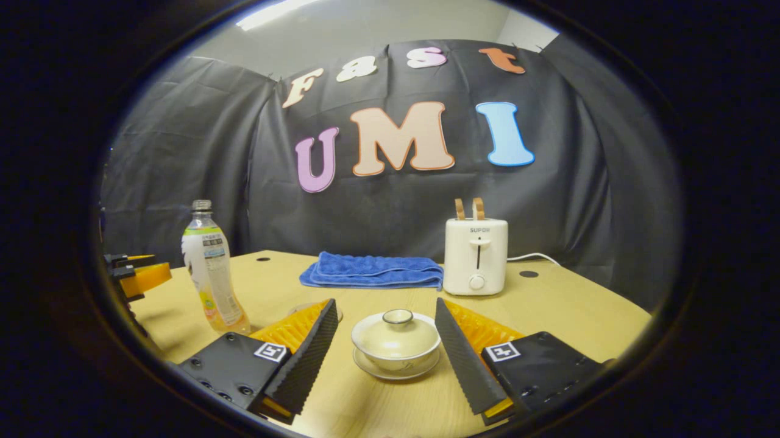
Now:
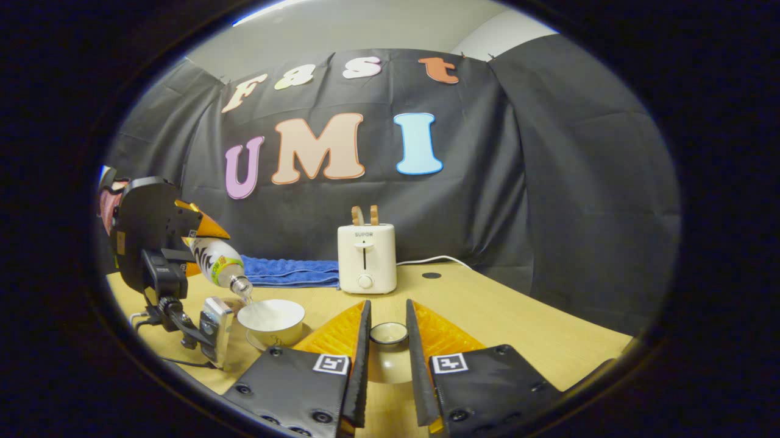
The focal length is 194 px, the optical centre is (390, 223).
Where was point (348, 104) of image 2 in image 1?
[424, 93]
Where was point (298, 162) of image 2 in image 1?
[382, 152]
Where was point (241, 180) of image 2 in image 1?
[316, 173]
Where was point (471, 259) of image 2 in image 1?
[561, 257]
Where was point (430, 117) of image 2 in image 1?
[512, 106]
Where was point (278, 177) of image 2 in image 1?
[360, 168]
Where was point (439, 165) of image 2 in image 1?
[530, 157]
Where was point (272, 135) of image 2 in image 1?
[347, 126]
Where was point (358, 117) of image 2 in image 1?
[439, 105]
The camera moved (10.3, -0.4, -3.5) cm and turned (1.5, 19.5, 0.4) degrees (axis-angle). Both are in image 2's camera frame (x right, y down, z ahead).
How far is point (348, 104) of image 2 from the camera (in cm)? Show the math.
Same point in image 1: (424, 93)
Lens distortion: too large to triangulate
Depth ~ 67.7 cm
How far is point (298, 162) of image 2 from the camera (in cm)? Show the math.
Same point in image 1: (382, 152)
Lens distortion: too large to triangulate
Depth ~ 67.3 cm
